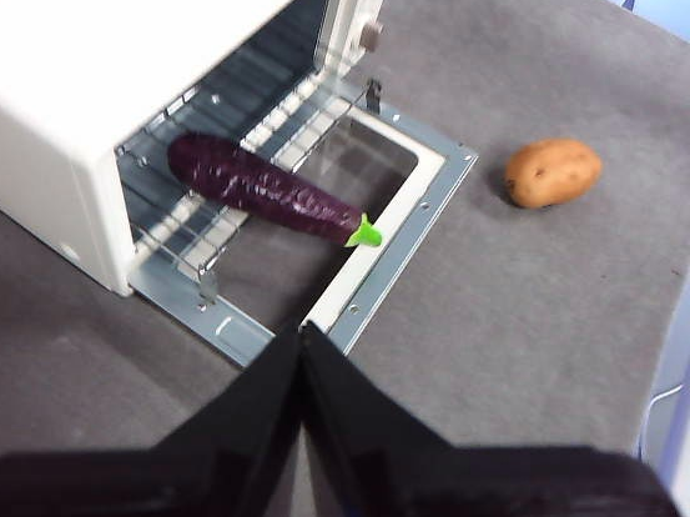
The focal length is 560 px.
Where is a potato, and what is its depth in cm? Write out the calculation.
Location: (550, 171)
Endpoints: (506, 183), (600, 159)
Apparent size = √((600 - 506)² + (183 - 159)²) = 97 px
Real size ≈ 9.0 cm
Distance from the camera = focal length · real size / apparent size = 560 · 9.0 / 97 = 52.0 cm
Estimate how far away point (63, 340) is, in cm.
42.8
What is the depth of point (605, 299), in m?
0.519
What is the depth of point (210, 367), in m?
0.435
